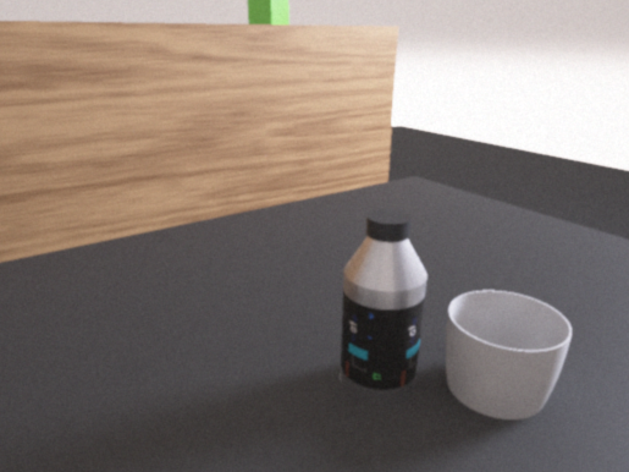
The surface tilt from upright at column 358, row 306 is 0°.
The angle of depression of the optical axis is 22°.
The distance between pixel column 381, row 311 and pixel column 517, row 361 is 9 cm.
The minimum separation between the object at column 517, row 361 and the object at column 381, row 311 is 2 cm.
